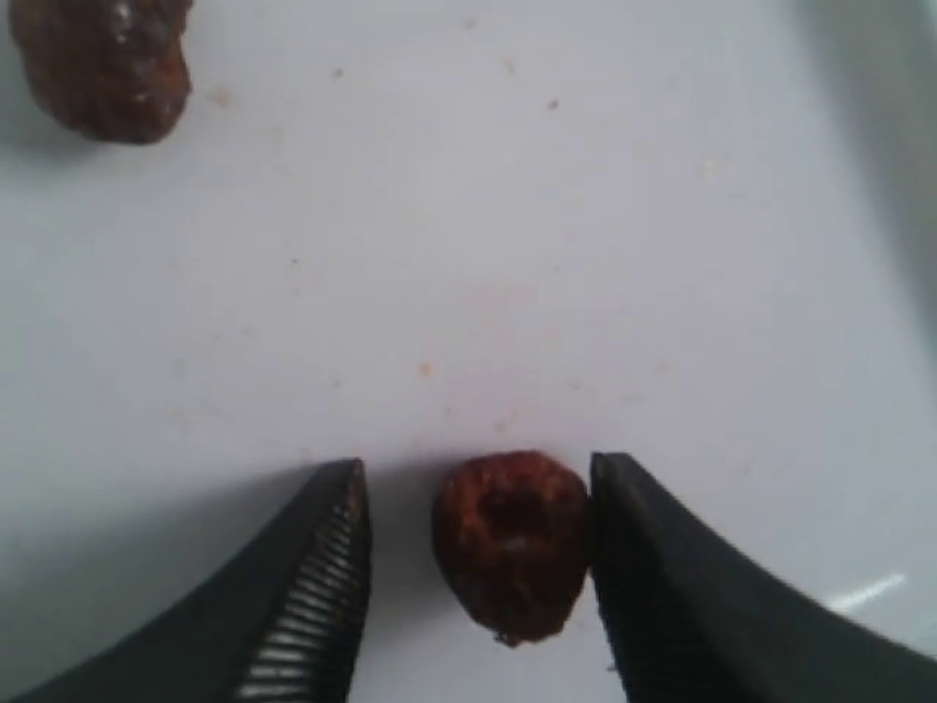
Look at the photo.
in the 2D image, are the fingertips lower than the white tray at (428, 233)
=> yes
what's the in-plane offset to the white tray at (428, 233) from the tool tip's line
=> left by 0.008 m; up by 0.045 m
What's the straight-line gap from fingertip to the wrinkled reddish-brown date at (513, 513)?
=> 0.014 m
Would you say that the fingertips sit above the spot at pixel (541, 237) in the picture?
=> no
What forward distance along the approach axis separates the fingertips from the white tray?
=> 0.009 m
